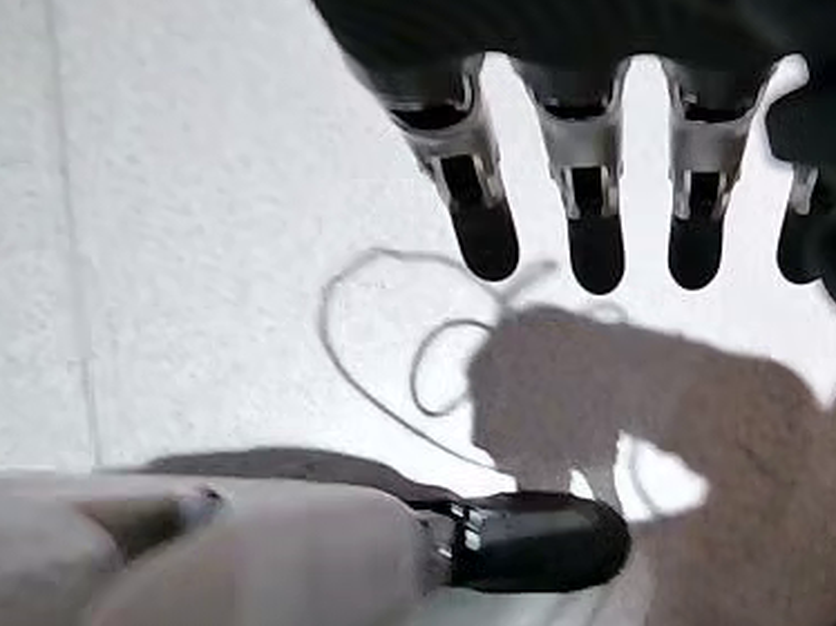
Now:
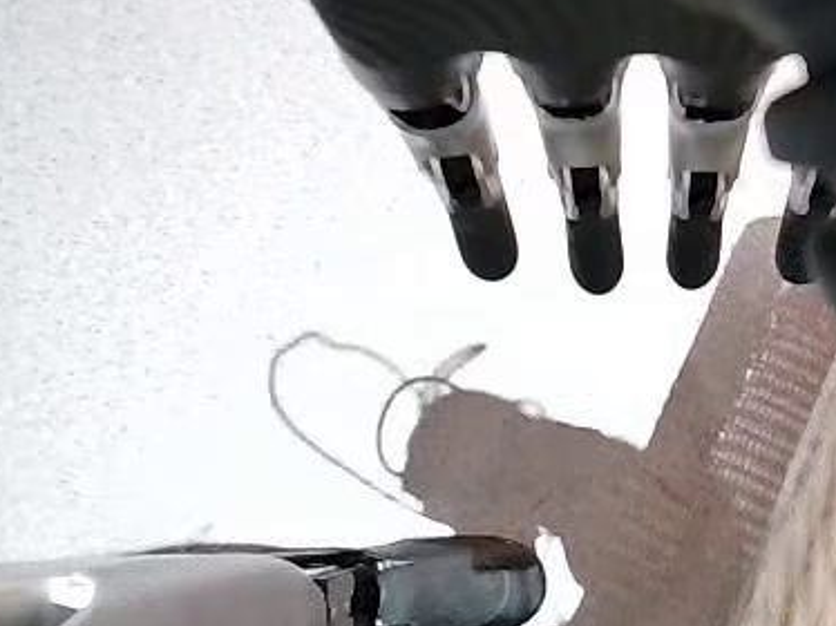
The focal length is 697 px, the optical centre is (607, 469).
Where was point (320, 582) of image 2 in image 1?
[425, 523]
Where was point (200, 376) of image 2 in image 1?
[309, 319]
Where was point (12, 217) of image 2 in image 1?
[140, 154]
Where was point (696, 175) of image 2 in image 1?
on the gripper
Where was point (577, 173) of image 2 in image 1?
on the gripper
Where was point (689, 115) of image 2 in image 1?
on the gripper
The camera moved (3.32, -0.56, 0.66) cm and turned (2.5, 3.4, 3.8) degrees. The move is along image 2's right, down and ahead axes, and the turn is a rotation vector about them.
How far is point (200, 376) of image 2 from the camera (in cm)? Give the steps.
Match in image 1: (309, 319)
Lens distortion: small
Corrected for the turn = (309, 319) rotated by (-2.5, -3.4, -3.8) degrees = (253, 369)
Disparity in x = 253 − 200 = 53 px
Pixels from centre = 253 − 607 = -354 px
Depth = (focal length × move right − pixels from centre × move ahead) / disparity = (697 × 3.32 − (-354) × 0.66) / 53 = (2314.04 − (-233.64)) / 53 = 2547.68 / 53 = 48.1 cm
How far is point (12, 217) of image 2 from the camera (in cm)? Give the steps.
Match in image 1: (140, 154)
Lens distortion: small
Corrected for the turn = (140, 154) rotated by (-2.5, -3.4, -3.8) degrees = (67, 211)
Disparity in x = 67 − 12 = 55 px
Pixels from centre = 67 − 607 = -540 px
Depth = (focal length × move right − pixels from centre × move ahead) / disparity = (697 × 3.32 − (-540) × 0.66) / 55 = (2314.04 − (-356.4)) / 55 = 2670.44 / 55 = 48.6 cm
